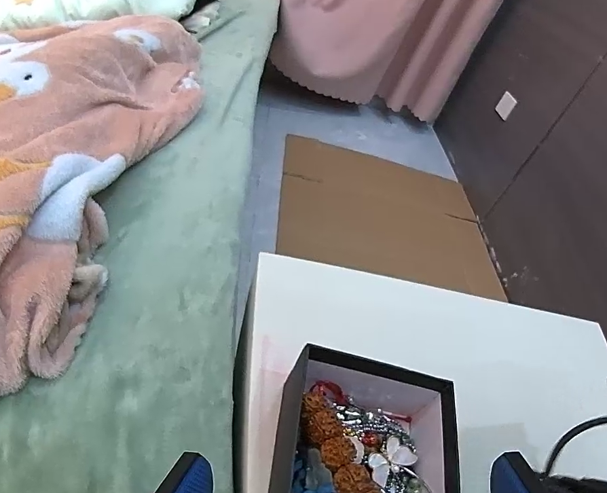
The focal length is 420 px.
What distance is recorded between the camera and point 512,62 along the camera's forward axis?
1.237 m

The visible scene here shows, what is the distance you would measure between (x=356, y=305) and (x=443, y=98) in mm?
1481

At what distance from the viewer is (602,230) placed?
786mm

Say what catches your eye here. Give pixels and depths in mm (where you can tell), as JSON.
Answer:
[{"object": "brown bead bracelet", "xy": [352, 469]}, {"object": "green cover", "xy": [141, 346], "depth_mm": 267}, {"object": "white table", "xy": [516, 360], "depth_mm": 351}, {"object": "black jewelry box", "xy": [450, 454], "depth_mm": 215}, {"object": "white butterfly brooch", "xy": [391, 460], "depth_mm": 232}]

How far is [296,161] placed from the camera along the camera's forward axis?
125.0 cm

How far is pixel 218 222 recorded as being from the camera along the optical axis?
1.235 feet

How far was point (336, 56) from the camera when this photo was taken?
1.371 meters

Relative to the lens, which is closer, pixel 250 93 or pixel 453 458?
pixel 453 458

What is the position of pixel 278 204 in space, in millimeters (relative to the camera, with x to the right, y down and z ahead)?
(-66, -110, 1088)

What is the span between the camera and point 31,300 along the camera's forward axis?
0.219m

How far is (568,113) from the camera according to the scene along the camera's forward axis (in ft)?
3.128

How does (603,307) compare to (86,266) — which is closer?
(86,266)

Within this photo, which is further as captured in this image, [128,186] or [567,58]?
[567,58]

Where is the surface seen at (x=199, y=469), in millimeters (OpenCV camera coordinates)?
(-29, 57, 97)

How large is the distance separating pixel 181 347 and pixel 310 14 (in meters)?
1.325

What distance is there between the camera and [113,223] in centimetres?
34.0

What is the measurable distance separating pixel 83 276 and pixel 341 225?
0.872 metres

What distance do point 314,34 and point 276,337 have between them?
129.3 cm
